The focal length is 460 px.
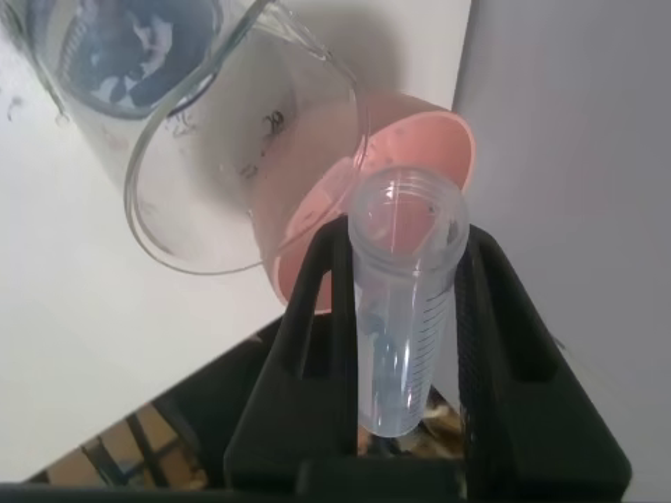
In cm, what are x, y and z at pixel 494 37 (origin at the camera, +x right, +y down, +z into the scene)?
(10.8, -14.5, 30.1)

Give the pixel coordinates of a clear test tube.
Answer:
(401,302)

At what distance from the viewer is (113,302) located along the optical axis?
0.934ft

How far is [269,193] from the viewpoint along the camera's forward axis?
24.0 cm

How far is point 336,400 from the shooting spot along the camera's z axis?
75mm

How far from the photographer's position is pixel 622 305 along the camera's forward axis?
325 millimetres

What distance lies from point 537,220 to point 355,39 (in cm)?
20.5

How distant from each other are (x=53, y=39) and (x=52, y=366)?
0.20 m

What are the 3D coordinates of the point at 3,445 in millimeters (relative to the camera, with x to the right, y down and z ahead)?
(-221, 130, 314)

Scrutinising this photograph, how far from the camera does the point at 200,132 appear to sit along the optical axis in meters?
0.24

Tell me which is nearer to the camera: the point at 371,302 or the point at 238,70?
the point at 371,302

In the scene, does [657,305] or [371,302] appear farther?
[657,305]

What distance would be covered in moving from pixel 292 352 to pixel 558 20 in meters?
0.27

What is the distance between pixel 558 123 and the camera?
0.29 metres

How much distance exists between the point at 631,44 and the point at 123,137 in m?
0.26

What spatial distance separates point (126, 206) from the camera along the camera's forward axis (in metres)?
0.24

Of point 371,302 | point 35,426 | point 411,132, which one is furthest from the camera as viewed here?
point 35,426

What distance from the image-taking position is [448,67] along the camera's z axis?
1.071ft
